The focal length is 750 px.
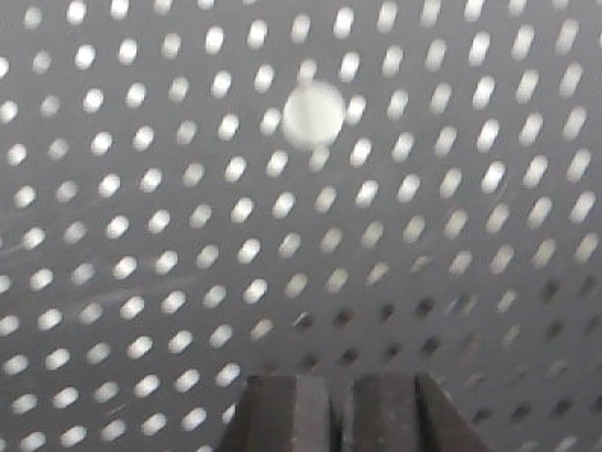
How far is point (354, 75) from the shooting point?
27.9cm

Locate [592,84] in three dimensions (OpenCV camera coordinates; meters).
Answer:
(0.108, -0.053, 0.275)

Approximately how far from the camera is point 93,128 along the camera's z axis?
0.940ft

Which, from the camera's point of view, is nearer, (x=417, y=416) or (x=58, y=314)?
(x=417, y=416)

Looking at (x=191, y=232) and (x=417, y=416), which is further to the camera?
(x=191, y=232)

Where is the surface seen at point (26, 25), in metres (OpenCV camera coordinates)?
(-0.100, -0.074, 0.282)

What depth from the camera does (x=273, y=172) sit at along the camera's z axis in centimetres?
28.5

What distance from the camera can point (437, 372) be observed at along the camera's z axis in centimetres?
29.1

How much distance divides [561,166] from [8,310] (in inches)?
8.59

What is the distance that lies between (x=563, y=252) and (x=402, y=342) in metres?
0.07

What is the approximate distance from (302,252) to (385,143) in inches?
2.06

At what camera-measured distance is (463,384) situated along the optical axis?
0.959ft

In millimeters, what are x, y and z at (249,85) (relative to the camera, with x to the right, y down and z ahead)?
(-19, -52, 281)

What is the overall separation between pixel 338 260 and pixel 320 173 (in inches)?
1.34

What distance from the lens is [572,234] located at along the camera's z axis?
0.925 feet

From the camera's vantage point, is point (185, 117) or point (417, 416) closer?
point (417, 416)

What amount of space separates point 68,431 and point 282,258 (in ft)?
0.36

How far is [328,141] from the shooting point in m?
0.28

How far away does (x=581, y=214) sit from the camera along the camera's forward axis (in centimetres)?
28.1

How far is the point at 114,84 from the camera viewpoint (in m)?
0.28

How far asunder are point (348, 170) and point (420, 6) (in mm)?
65
